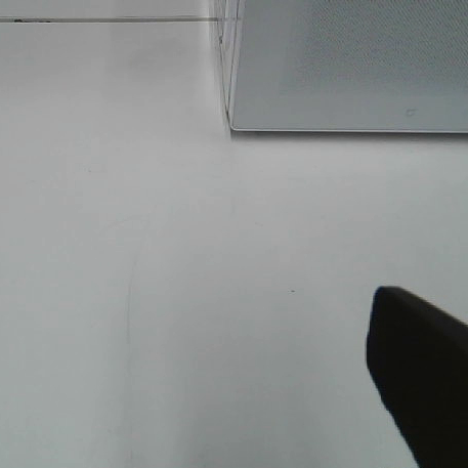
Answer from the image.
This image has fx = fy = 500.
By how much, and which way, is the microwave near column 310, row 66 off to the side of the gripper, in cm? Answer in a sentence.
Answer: Laterally, the microwave near column 310, row 66 lies away from the gripper tips by 13.4cm to the right.
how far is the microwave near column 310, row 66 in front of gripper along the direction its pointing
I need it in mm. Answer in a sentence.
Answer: The forward offset of the microwave near column 310, row 66 from the gripper's fingertips along the tool axis is 387mm.
